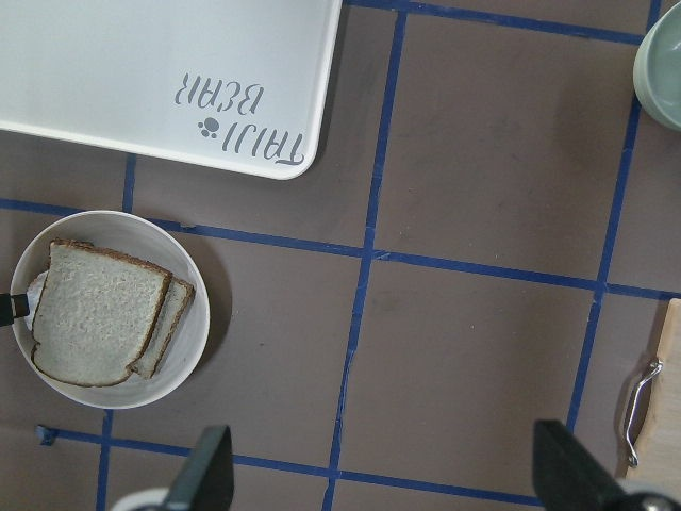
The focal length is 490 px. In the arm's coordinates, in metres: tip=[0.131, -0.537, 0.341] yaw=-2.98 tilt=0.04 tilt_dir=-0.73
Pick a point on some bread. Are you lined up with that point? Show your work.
Bread: at (102, 295)
Where the gripper would land: (364, 291)
Error right in the picture ≈ -0.250 m
Error up in the picture ≈ 0.005 m
Picture right, in the arm's axes = (cos(yaw), sin(yaw)) = (cos(-2.98), sin(-2.98)) = (-0.987, -0.161)
Picture up, in the arm's axes = (-sin(yaw), cos(yaw)) = (0.161, -0.987)
Move = error right × picture right + error up × picture up = -0.250 × (-0.987, -0.161) + 0.005 × (0.161, -0.987) = (0.248, 0.035) m
Target = tip + move = (0.131, -0.537) + (0.248, 0.035) = (0.379, -0.502) m
Distance to move = √(0.248² + 0.035²) = 0.250 m
Lined up (within 0.02 m)? 0.250 ≥ 0.02, so no
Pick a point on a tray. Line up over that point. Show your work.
Tray: at (211, 84)
Where the gripper would land: (364, 291)
Error right in the picture ≈ -0.145 m
Error up in the picture ≈ 0.207 m
Picture right, in the arm's axes = (cos(yaw), sin(yaw)) = (cos(-2.98), sin(-2.98)) = (-0.987, -0.161)
Picture up, in the arm's axes = (-sin(yaw), cos(yaw)) = (0.161, -0.987)
Move = error right × picture right + error up × picture up = -0.145 × (-0.987, -0.161) + 0.207 × (0.161, -0.987) = (0.176, -0.181) m
Target = tip + move = (0.131, -0.537) + (0.176, -0.181) = (0.307, -0.718) m
Distance to move = √(0.176² + (-0.181)²) = 0.252 m
Already lined up (within 0.02 m)? 0.252 ≥ 0.02, so no
